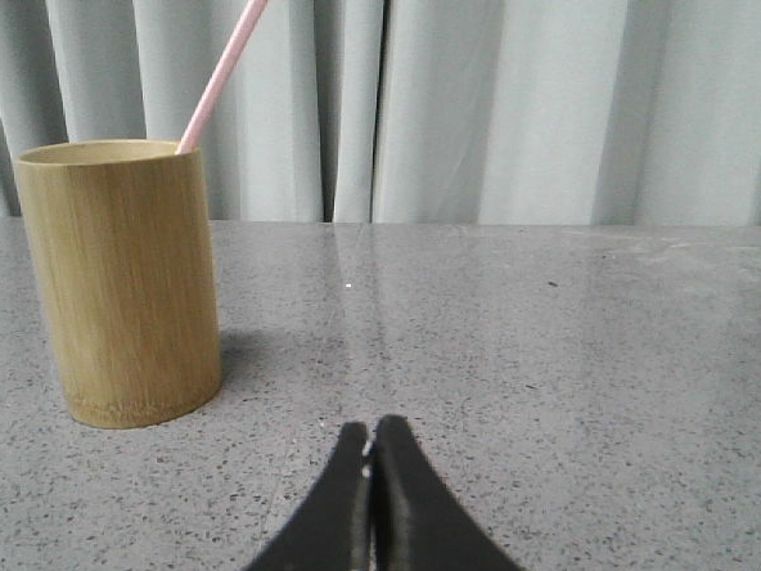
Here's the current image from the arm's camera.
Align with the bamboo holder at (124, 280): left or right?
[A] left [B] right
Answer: A
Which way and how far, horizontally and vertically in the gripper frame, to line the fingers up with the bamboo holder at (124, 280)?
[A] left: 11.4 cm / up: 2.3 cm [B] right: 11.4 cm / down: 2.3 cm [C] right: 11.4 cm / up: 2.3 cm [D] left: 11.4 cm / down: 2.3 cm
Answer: D
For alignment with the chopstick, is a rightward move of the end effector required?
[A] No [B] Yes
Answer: A
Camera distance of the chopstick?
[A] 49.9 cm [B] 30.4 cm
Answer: B
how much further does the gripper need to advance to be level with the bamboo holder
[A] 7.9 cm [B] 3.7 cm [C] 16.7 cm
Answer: C
